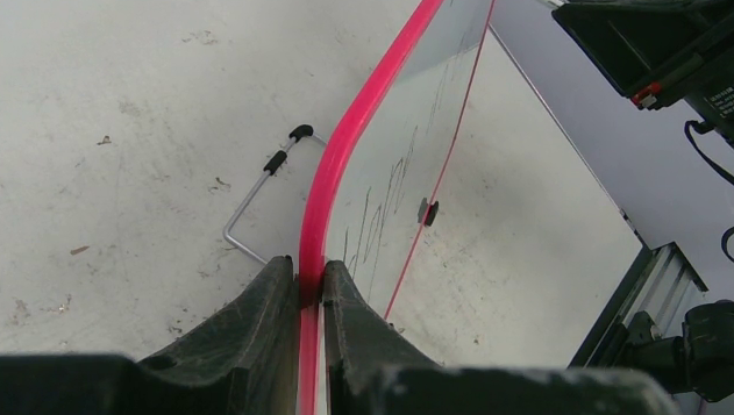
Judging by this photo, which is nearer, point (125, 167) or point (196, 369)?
point (196, 369)

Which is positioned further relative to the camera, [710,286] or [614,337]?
[710,286]

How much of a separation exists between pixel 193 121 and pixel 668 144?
70.9 cm

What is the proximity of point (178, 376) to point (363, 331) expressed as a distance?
3.5cm

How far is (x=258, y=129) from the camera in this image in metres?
0.459

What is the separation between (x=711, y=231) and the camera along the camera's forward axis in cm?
80.4

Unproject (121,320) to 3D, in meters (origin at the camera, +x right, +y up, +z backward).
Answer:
(-0.165, -0.076, -0.324)

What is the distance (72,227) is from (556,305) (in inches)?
20.60

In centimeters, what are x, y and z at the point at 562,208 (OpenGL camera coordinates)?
(26.6, -0.2, -71.3)

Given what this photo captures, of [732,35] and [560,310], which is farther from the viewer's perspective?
[560,310]

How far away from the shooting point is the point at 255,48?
49.8cm

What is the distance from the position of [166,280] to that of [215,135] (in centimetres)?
13.9

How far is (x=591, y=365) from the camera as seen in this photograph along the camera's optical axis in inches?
23.65

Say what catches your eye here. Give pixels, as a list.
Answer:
- wire stand (275, 163)

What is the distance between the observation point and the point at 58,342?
297 millimetres

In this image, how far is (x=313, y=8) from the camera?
577 millimetres

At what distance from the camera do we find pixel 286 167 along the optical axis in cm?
45.9

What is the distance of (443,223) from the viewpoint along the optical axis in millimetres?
557
